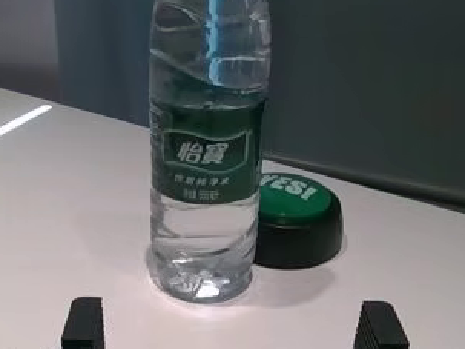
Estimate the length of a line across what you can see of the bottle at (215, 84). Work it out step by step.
True size ~ 6.1 cm
Endpoints: (149, 84), (267, 84)
Apparent size = 267 - 149 = 118 px
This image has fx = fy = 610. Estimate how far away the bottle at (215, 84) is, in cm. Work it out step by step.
Distance = focal length * true size / apparent size = 610 * 6.1 / 118 = 31.5 cm
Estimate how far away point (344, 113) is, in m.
0.99
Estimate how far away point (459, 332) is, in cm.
35.0
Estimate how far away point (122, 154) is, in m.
0.55
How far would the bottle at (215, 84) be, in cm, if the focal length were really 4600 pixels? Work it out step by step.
Distance = focal length * true size / apparent size = 4600 * 6.1 / 118 = 237.8 cm
